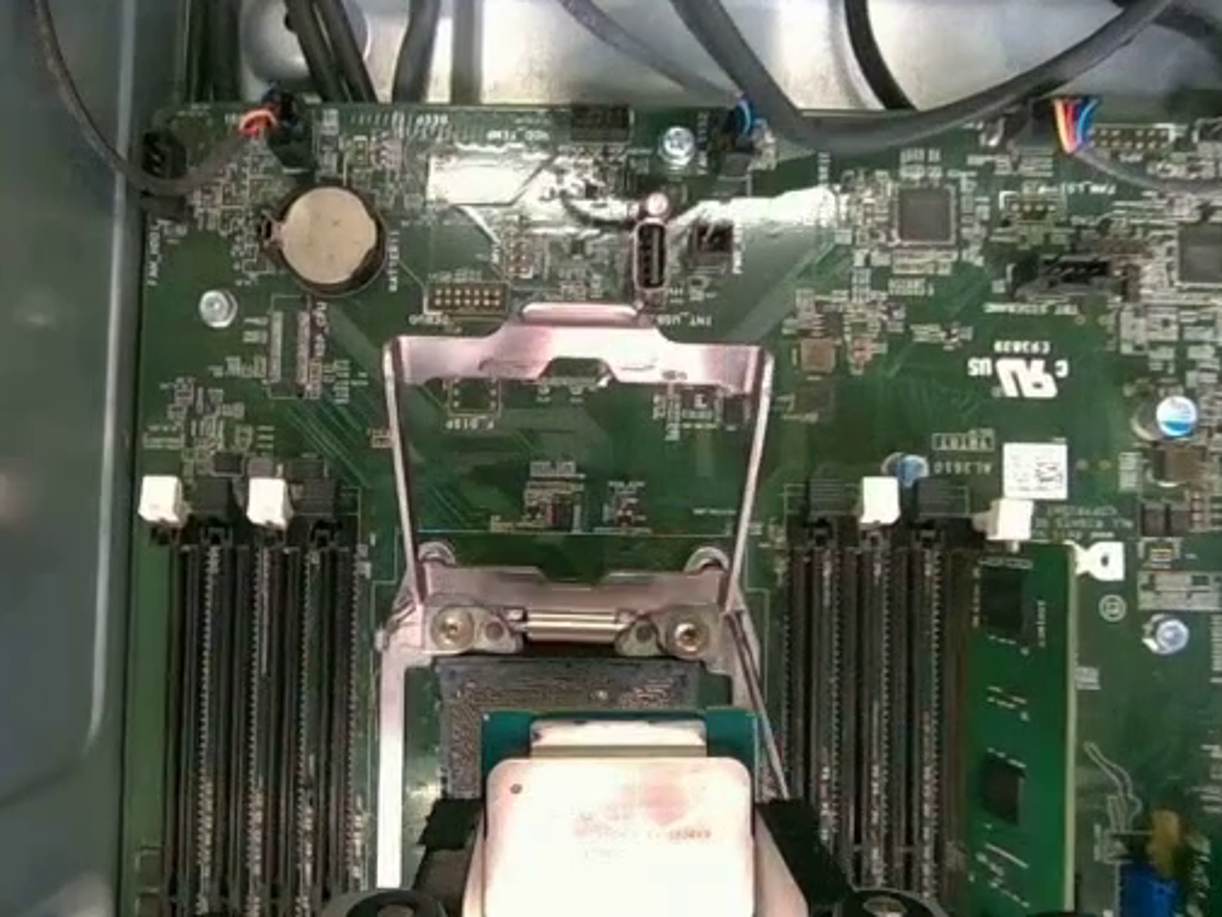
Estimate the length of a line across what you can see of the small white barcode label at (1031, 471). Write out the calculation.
Real size: about 1.3 cm
Edge pixels: (1003, 471), (1068, 471)
Size in the image = 1068 - 1003 = 65 px
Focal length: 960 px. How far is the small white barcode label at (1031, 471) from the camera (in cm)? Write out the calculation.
Depth = focal length * real size / size in the image = 960 * 1.3 / 65 = 19.2 cm
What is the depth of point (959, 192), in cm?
19.8
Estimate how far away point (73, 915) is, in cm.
18.2
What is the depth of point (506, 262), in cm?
19.8
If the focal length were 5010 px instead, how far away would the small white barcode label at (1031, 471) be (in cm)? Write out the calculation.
Depth = focal length * real size / size in the image = 5010 * 1.3 / 65 = 100.2 cm
